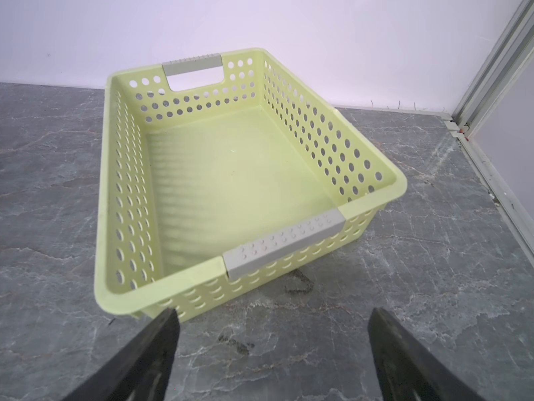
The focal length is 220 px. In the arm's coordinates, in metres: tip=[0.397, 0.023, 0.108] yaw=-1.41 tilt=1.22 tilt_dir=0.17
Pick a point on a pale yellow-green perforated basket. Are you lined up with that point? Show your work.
Pale yellow-green perforated basket: pixel (234, 160)
Where the gripper would land if lowered vertically: (272, 362)
Error right in the image ≈ -0.048 m
Error up in the image ≈ 0.204 m
Image right, in the arm's axes = (cos(yaw), sin(yaw)) = (cos(-1.41), sin(-1.41)) = (0.160, -0.987)
Image up, in the arm's axes = (-sin(yaw), cos(yaw)) = (0.987, 0.160)
Move = error right · image right + error up · image up = -0.048 · (0.160, -0.987) + 0.204 · (0.987, 0.160) = (0.194, 0.080) m
New position = tip + move = (0.397, 0.023) + (0.194, 0.080) = (0.591, 0.103) m
Length of the move = √(0.194² + 0.080²) = 0.210 m
Lined up (within 0.02 m)? 0.210 ≥ 0.02, so no
